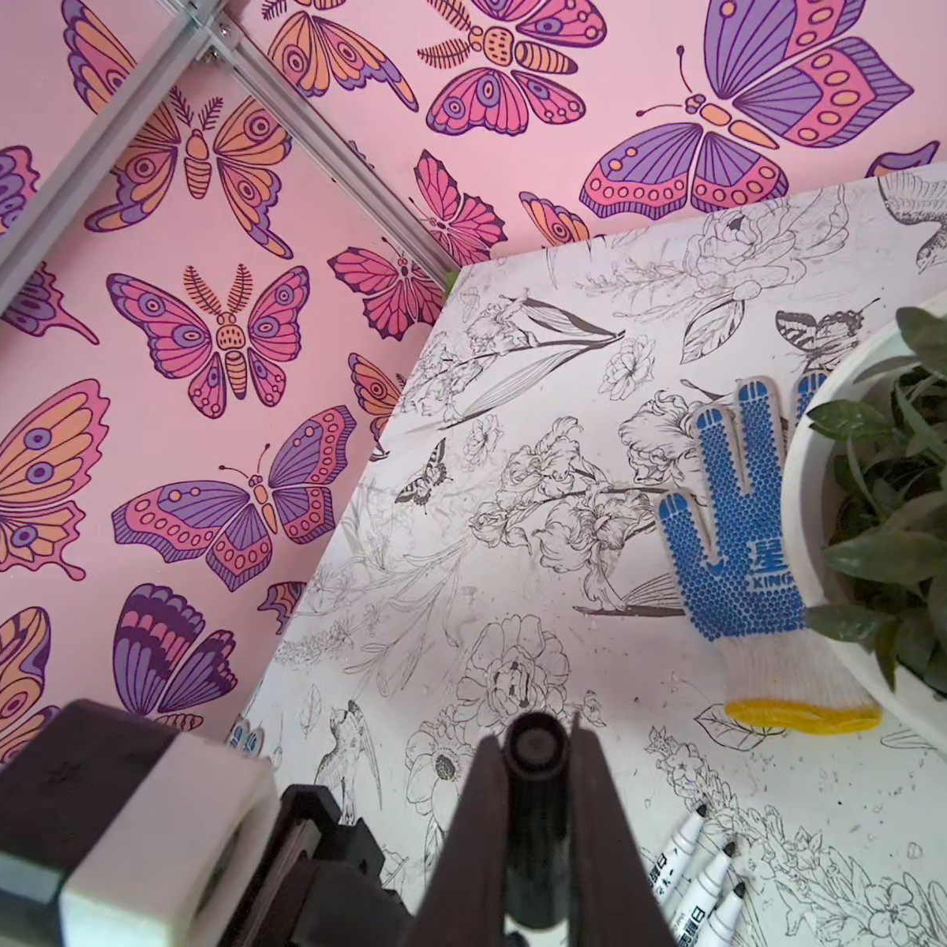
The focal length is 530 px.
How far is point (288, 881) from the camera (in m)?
0.155
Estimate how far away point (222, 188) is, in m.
0.623
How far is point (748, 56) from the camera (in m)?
0.400
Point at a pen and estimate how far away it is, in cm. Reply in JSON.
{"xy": [681, 846], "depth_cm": 29.2}
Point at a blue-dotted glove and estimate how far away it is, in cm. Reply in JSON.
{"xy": [739, 589], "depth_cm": 33.4}
